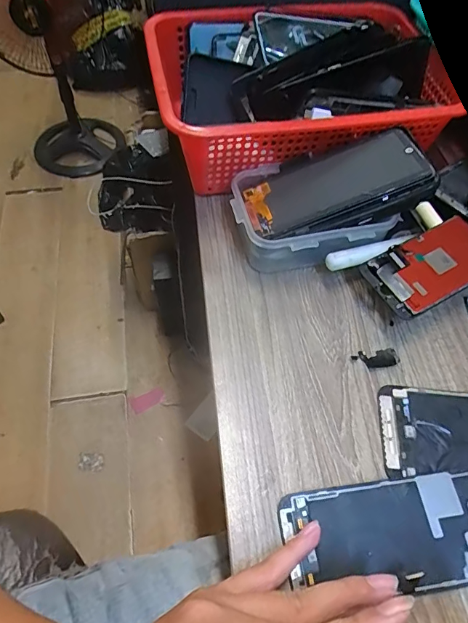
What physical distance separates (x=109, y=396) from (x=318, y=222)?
2.876 ft

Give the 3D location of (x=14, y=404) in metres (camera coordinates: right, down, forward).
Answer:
(-0.532, 0.225, 1.052)

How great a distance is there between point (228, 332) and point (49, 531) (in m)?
0.360

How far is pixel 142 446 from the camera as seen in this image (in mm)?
1032

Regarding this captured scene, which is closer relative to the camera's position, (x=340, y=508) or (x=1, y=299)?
(x=340, y=508)

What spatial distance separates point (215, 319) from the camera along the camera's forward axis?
373 mm

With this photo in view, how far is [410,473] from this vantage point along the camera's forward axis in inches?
12.19

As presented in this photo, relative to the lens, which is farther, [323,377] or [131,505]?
[131,505]

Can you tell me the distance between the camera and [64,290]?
1240mm

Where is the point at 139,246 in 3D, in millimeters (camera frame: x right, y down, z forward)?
(-216, -148, 986)

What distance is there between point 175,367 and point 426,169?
0.868 meters

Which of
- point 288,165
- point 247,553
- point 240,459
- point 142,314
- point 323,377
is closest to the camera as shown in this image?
point 247,553

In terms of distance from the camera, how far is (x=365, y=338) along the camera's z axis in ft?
1.211

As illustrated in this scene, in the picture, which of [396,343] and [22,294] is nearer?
[396,343]

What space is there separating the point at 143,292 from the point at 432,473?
95.7 cm

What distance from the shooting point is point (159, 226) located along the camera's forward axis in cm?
100.9

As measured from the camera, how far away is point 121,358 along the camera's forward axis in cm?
115.2

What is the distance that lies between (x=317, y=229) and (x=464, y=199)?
0.500 feet

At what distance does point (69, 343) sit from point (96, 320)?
9.5 cm

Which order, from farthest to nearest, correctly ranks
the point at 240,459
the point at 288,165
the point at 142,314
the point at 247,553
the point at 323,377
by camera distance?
the point at 142,314, the point at 288,165, the point at 323,377, the point at 240,459, the point at 247,553

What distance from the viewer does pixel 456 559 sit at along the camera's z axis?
0.923 feet

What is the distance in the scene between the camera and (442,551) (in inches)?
11.13

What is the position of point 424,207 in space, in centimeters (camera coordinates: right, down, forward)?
(18.3, -10.0, 41.5)
